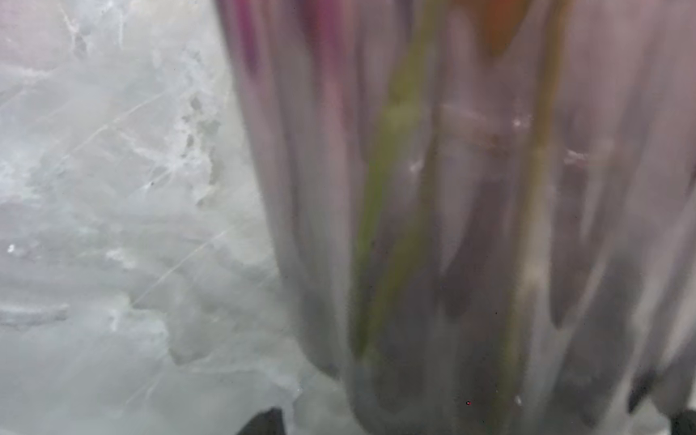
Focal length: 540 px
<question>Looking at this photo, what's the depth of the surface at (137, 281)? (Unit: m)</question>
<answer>~0.157 m</answer>
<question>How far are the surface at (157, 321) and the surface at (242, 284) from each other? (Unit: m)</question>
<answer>~0.020 m</answer>
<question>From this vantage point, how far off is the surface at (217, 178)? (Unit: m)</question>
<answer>~0.166 m</answer>
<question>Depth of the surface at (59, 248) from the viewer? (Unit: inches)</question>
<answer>~6.5 in</answer>
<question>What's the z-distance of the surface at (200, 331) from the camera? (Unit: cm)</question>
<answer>~14.7 cm</answer>
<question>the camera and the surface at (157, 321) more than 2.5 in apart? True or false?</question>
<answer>true</answer>
